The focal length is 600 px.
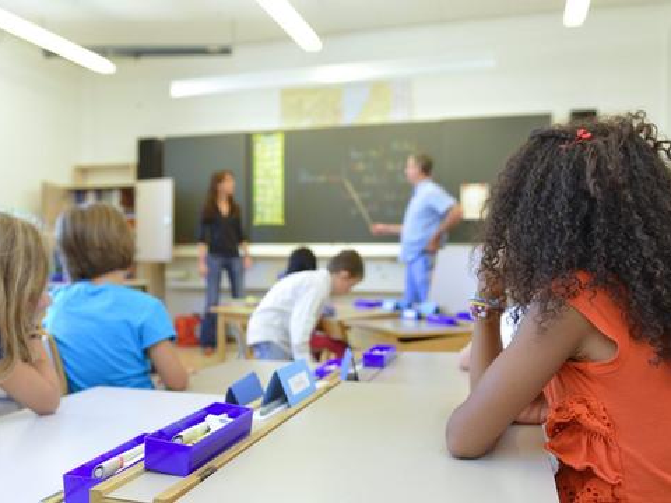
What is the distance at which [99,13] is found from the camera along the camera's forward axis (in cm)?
548

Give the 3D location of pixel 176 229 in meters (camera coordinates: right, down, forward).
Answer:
(-1.71, -0.23, 6.49)

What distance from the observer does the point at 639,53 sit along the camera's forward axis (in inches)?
212

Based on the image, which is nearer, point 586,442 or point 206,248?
point 586,442

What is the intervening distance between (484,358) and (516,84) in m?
4.99

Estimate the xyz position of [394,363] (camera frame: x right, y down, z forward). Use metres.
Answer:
(0.19, 0.36, 1.93)

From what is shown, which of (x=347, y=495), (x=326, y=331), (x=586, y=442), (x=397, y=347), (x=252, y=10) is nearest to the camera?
(x=347, y=495)

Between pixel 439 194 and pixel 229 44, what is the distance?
10.2ft

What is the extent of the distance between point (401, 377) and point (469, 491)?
2.99 ft

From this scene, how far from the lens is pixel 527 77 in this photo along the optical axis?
562 cm

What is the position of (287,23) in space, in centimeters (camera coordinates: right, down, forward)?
(-31, -146, 385)

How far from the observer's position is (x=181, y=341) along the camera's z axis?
618 cm

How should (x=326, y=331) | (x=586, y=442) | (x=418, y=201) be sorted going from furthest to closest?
(x=418, y=201) > (x=326, y=331) > (x=586, y=442)

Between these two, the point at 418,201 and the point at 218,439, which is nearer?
the point at 218,439

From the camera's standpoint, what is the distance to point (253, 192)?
249 inches

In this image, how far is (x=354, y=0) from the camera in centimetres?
530

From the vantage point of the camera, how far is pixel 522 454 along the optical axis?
0.96 metres

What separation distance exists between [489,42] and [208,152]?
3026 mm

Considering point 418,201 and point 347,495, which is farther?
point 418,201

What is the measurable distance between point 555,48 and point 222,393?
5.04m

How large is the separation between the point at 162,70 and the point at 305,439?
6402mm

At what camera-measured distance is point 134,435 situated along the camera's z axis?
3.77ft

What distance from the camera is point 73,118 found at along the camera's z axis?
6786mm
